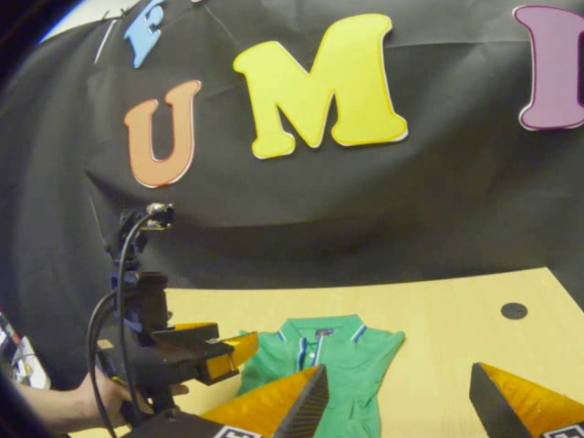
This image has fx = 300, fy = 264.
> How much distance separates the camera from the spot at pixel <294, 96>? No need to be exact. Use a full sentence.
The camera sees the spot at pixel <294, 96> at a depth of 55 centimetres.
